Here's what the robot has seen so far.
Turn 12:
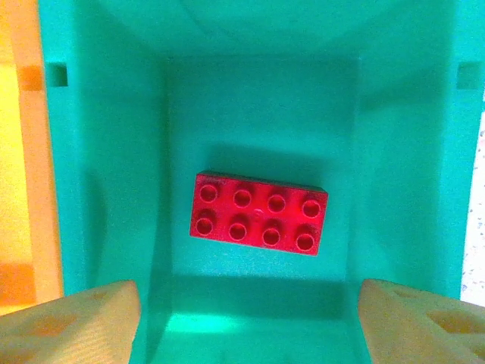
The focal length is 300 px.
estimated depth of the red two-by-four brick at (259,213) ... 14.1 cm
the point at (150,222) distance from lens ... 13.7 cm
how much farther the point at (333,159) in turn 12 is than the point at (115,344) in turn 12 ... 7.7 cm
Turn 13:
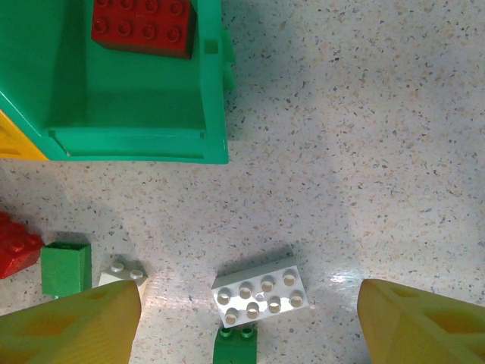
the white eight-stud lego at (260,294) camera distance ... 20.8 cm
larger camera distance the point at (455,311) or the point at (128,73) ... The point at (128,73)
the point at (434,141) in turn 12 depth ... 8.4 cm
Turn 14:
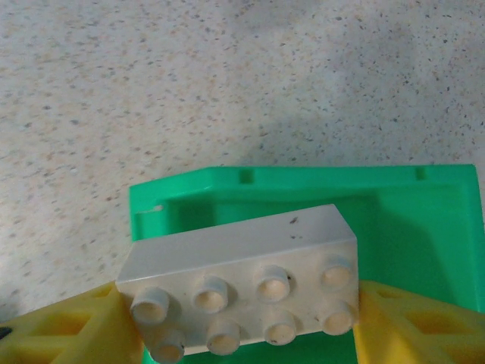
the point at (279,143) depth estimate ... 21.8 cm
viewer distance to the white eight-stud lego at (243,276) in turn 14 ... 7.8 cm
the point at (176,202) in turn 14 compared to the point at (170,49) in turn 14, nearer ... The point at (176,202) in turn 14
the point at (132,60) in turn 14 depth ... 20.2 cm
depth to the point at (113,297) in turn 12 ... 7.7 cm
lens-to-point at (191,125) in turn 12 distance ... 15.7 cm
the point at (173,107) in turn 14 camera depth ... 20.4 cm
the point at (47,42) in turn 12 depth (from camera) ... 8.2 cm
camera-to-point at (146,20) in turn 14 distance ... 20.7 cm
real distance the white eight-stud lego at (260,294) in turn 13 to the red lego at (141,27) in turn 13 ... 19.6 cm
